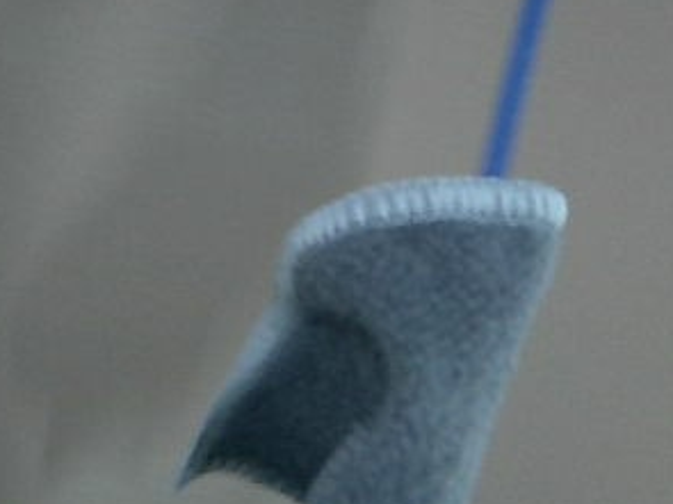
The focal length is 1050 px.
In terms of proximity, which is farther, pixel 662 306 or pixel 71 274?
pixel 662 306

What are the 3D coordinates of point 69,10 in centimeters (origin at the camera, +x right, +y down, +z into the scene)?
(-9.4, -8.5, 36.1)

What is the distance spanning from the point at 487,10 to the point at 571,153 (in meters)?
0.063

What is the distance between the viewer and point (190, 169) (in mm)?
376

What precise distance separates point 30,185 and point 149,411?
0.091m

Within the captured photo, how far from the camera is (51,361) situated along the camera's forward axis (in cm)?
37.3

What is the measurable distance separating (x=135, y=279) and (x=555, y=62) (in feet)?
0.578

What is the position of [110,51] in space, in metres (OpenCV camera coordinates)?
(-0.080, -0.071, 0.365)

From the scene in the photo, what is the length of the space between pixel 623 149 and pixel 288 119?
13.0cm

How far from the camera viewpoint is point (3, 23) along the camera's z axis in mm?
356

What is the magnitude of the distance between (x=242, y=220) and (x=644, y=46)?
168 mm

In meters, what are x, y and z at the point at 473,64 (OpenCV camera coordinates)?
(0.051, -0.070, 0.394)

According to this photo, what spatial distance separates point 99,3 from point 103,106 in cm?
3.7

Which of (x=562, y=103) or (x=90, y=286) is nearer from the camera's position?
(x=90, y=286)

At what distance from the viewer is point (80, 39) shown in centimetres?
36.3

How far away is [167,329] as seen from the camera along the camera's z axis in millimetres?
381

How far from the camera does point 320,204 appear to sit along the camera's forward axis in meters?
0.387

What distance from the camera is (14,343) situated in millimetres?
370

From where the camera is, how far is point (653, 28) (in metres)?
0.407

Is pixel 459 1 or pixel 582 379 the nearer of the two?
pixel 459 1

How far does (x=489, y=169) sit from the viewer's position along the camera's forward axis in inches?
15.71
